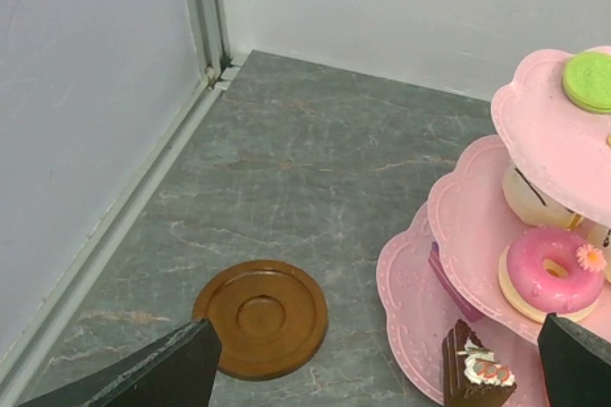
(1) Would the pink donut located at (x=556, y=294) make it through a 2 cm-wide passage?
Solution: nope
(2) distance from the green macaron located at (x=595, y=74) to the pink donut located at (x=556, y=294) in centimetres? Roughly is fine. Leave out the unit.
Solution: 14
